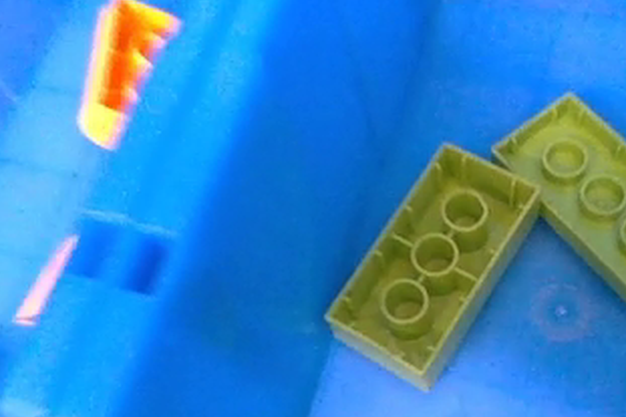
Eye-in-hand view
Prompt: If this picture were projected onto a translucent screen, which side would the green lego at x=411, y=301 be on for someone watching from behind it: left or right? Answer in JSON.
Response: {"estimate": "left"}

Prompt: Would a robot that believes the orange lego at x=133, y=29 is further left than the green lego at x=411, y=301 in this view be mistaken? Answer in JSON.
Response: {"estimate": "no"}

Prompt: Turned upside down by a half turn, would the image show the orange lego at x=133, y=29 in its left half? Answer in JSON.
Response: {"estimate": "no"}

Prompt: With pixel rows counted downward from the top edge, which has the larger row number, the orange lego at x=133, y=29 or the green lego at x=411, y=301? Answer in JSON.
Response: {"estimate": "the green lego"}

